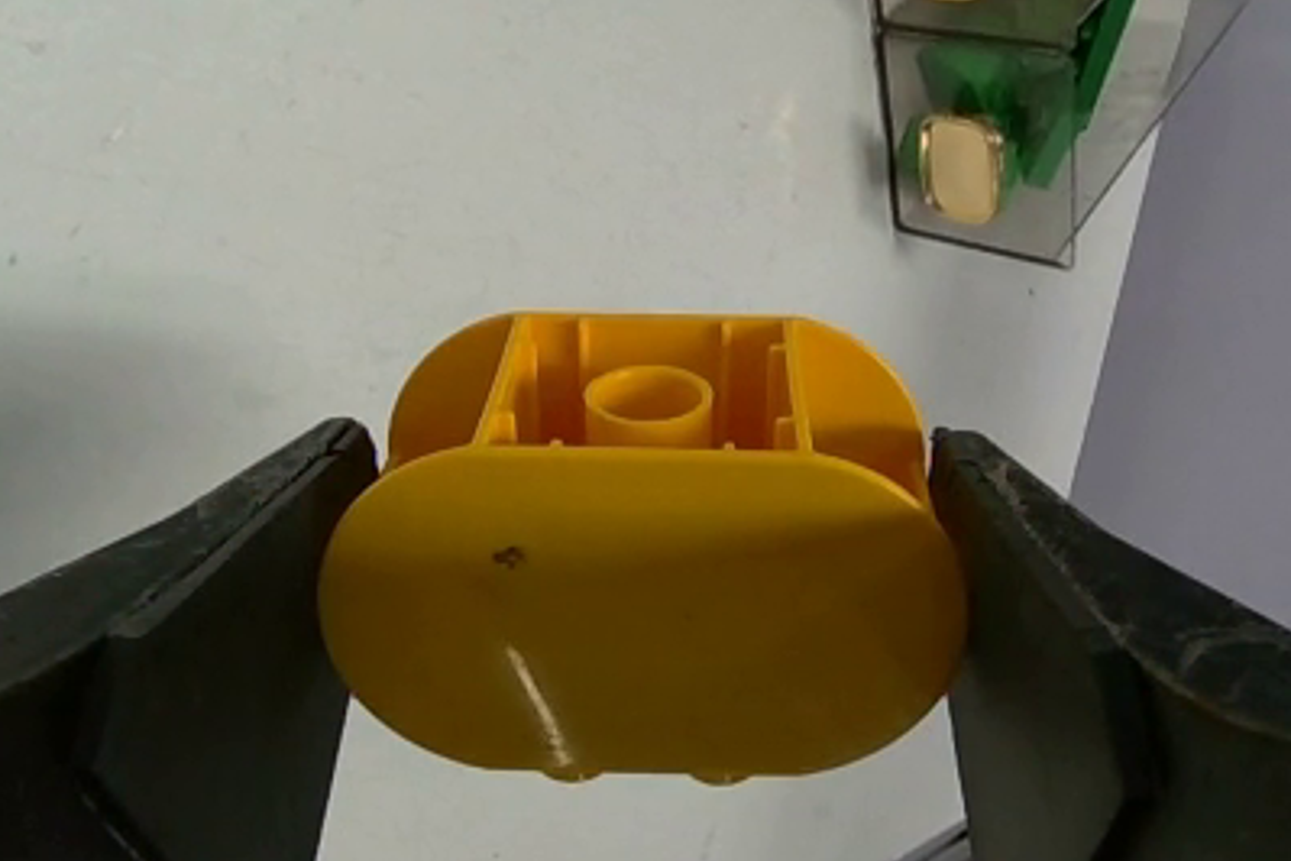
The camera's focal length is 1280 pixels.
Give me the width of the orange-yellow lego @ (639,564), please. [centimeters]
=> 5.6 centimeters
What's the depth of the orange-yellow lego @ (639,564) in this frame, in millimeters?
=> 114 millimeters
